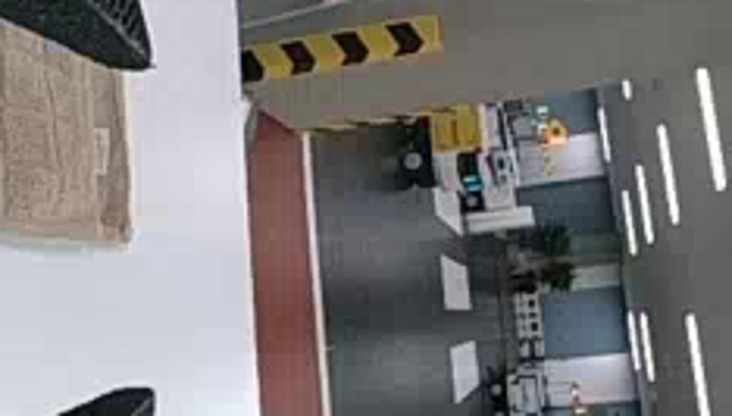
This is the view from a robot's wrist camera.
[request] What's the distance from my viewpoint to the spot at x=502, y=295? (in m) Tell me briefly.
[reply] From the viewpoint of this photo, the spot at x=502, y=295 is 10.19 m away.
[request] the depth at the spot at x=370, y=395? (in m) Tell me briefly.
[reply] The distance from the camera to the spot at x=370, y=395 is 3.82 m.
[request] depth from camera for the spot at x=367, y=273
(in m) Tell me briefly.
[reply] The spot at x=367, y=273 lies at roughly 4.13 m from the camera.
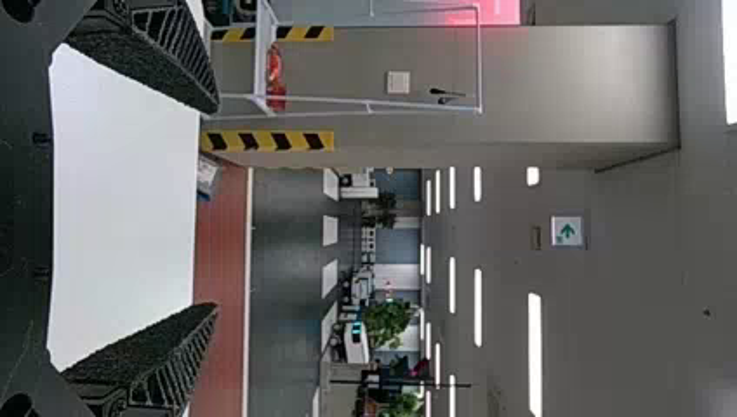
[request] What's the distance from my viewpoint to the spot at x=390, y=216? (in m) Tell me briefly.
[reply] From the viewpoint of this photo, the spot at x=390, y=216 is 10.31 m away.
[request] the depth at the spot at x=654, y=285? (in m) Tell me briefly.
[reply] The distance from the camera to the spot at x=654, y=285 is 2.22 m.
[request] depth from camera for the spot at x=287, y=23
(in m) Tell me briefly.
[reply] The spot at x=287, y=23 lies at roughly 2.17 m from the camera.
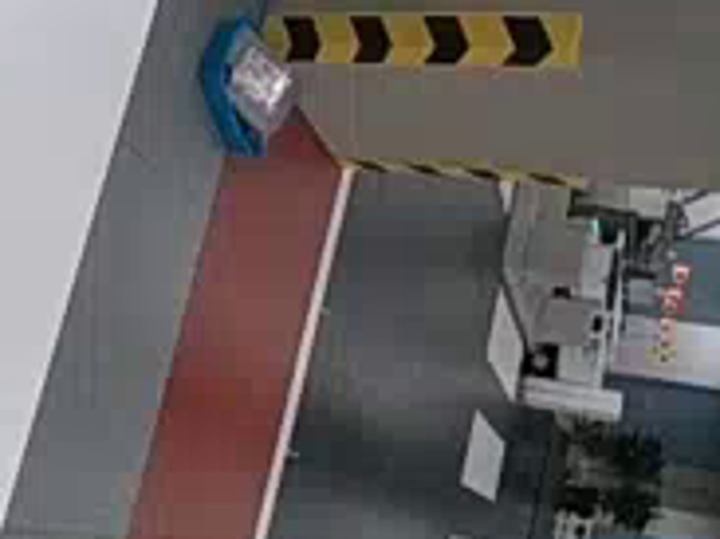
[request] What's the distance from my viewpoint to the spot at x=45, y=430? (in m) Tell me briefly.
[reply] From the viewpoint of this photo, the spot at x=45, y=430 is 1.61 m away.
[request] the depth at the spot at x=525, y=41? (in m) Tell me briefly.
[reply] The distance from the camera to the spot at x=525, y=41 is 2.11 m.
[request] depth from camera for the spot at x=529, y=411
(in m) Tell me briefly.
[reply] The spot at x=529, y=411 lies at roughly 9.63 m from the camera.
